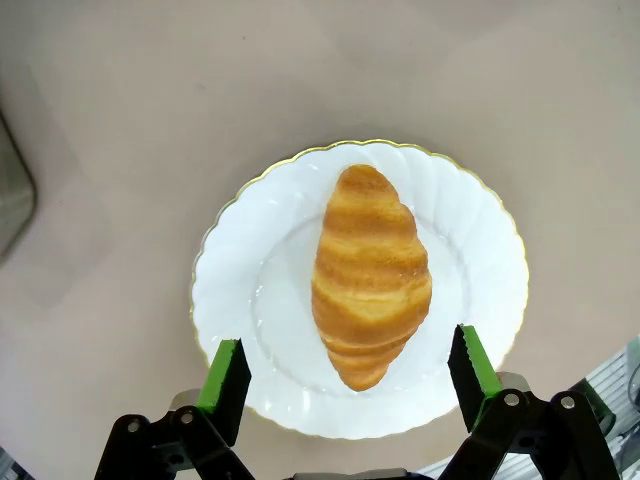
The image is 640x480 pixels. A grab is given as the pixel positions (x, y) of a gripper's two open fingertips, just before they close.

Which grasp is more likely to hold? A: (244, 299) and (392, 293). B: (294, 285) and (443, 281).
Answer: B

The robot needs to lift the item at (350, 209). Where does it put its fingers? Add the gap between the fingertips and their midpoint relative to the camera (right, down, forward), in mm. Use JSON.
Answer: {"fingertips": [[294, 288], [442, 289]], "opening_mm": 89, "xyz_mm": [30, 26, 211]}

